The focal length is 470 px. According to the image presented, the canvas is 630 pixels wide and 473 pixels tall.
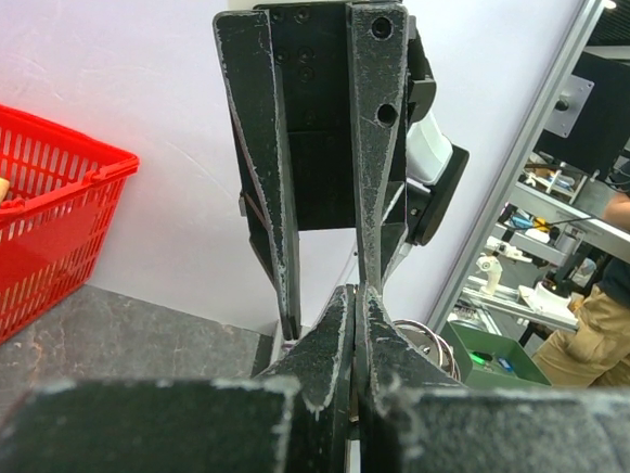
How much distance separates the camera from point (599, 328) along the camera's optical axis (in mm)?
1427

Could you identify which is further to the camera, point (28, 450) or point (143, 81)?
point (143, 81)

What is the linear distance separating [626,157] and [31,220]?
3.264ft

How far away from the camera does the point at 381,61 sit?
0.177 meters

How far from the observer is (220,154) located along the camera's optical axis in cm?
82.0

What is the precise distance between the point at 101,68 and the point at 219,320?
0.480 meters

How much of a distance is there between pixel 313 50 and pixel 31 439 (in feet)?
0.600

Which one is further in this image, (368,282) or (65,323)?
(65,323)

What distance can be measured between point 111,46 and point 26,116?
7.11 inches

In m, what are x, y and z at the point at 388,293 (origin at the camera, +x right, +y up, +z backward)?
(0.147, -0.112, -0.915)

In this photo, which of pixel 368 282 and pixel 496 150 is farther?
pixel 496 150

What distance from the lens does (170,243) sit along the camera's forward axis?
2.882 ft

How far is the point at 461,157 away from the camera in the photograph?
1.771 ft

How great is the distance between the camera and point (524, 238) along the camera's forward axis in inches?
37.28

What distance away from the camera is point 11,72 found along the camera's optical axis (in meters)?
0.788

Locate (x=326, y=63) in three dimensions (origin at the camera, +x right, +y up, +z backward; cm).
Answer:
(0.5, 7.2, -19.4)

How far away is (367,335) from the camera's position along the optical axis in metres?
0.101

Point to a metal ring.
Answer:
(428, 343)
